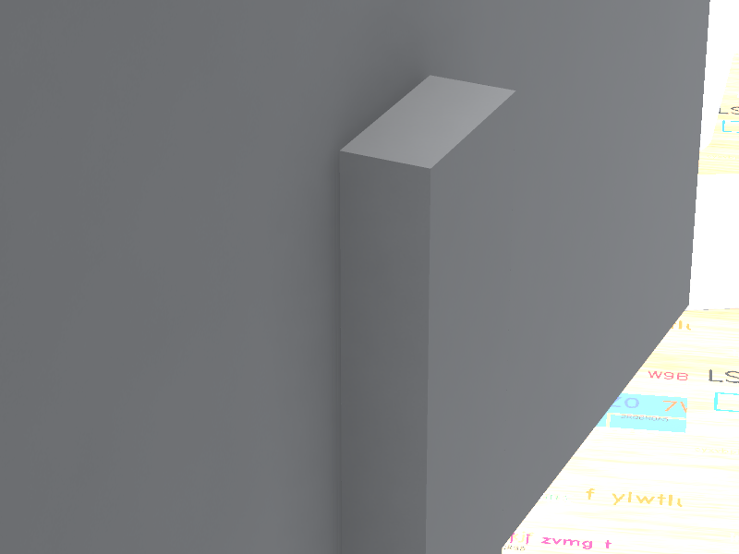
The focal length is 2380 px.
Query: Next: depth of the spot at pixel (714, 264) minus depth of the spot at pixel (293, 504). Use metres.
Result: 0.488 m more distance.
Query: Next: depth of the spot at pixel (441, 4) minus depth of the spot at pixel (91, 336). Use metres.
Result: 0.139 m more distance.
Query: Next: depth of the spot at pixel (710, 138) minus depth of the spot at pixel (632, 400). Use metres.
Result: 0.244 m more distance.
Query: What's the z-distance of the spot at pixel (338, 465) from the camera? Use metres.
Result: Somewhere near 0.639 m.
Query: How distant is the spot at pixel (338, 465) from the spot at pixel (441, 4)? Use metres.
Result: The distance is about 0.127 m.
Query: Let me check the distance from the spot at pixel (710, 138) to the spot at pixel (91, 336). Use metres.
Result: I get 0.825 m.
